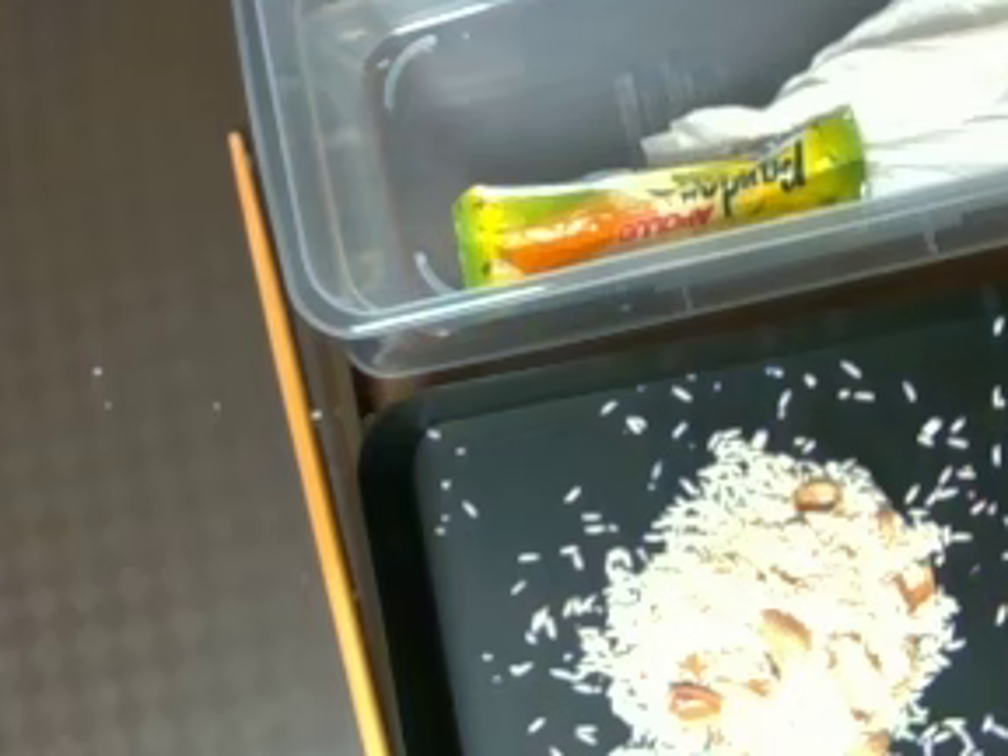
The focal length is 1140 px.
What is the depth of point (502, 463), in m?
0.390
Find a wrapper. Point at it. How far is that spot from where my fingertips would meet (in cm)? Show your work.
Where the fingertips would meet: at (512, 713), depth: about 9.5 cm
Wrapper: at (670, 215), depth: about 36.5 cm
Ahead = object depth - fingertip depth = 36.5 - 9.5 = 27.0 cm
Right of the fingertips: about 5.0 cm
Down from the fingertips: about -6.1 cm
Straight-line distance = sqrt(ahead^2 + right^2 + down^2) = sqrt(27.0^2 + 5.0^2 + (-6.1)^2) = 28.1 cm
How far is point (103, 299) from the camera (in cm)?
41.8
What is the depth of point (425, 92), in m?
0.412
